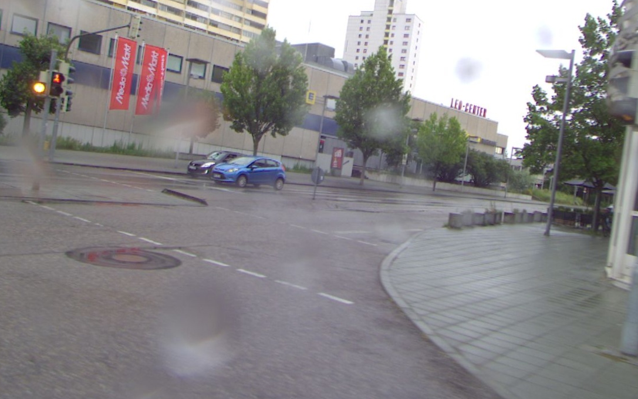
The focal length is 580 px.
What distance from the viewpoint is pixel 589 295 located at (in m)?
9.18

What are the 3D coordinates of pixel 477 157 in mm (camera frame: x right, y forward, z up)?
(18937, 69003, 4878)

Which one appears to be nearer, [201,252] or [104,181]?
[201,252]

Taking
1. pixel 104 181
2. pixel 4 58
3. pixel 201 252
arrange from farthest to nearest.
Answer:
pixel 4 58 > pixel 104 181 > pixel 201 252

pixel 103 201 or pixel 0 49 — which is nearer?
pixel 103 201

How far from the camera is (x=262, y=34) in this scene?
37.7 meters

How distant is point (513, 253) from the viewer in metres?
13.4

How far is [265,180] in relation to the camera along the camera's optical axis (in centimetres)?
2705

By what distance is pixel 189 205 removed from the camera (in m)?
15.6

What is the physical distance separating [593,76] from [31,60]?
1296 inches

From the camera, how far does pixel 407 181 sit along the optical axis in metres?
61.1

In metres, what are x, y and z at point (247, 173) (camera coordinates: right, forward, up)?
(-3.23, 26.09, 1.15)

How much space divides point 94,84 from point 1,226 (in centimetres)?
4056

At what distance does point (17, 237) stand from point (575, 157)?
2471 cm

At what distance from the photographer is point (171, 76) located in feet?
164

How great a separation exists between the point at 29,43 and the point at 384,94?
2573 cm

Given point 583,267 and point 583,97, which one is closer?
point 583,267

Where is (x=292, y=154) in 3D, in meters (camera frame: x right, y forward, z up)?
(-2.84, 59.97, 4.51)

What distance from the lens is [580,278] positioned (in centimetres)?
1093

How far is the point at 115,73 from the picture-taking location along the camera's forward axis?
133 ft

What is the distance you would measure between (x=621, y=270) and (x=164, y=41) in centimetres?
4528

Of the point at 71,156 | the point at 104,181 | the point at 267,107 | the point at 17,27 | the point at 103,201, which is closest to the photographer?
the point at 103,201

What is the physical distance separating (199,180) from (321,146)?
36.9 metres
